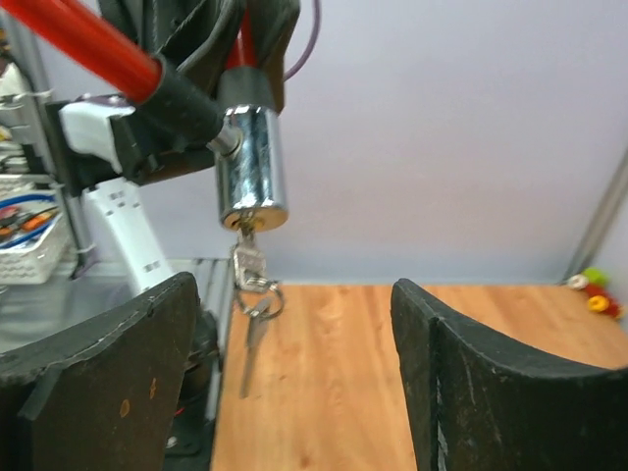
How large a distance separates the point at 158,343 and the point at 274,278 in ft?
2.552

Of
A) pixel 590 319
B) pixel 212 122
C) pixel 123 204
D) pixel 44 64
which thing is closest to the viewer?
pixel 212 122

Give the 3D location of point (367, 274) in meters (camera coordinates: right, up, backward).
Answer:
(0.112, -0.082, -0.891)

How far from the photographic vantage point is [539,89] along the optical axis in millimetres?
699

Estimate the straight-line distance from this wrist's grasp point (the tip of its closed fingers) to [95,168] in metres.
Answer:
0.465

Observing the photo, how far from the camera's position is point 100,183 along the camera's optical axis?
20.52 inches

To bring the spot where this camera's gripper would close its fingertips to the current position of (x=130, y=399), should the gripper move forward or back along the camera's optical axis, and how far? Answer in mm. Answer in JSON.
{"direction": "back", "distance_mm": 54}

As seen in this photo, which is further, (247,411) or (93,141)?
(247,411)

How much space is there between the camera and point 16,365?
0.226ft

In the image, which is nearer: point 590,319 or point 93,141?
point 93,141

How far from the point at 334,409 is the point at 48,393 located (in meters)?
0.576

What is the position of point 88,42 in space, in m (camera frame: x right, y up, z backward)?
(-0.055, 0.047, -0.100)

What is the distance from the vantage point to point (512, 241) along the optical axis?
0.863 m

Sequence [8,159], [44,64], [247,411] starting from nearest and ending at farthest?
[247,411] < [44,64] < [8,159]

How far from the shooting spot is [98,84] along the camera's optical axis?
655 mm

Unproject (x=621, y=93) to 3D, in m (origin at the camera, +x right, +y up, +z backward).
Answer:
(0.520, 0.240, -0.709)

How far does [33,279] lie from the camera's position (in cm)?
74.5

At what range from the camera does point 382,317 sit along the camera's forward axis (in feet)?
2.467

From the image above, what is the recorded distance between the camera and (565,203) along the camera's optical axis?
0.821 m

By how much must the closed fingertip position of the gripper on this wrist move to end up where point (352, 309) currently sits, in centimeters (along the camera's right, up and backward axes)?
(7.7, -11.7, -61.4)

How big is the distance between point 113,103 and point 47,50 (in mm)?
304

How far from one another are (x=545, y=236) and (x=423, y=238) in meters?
0.253

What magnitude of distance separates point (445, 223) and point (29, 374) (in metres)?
0.828

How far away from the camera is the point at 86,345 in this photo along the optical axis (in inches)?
3.24

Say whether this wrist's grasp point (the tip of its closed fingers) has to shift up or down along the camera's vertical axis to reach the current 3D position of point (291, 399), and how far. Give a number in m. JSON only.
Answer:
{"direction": "down", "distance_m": 0.217}

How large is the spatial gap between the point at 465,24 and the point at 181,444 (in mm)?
717

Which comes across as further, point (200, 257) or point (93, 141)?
point (200, 257)
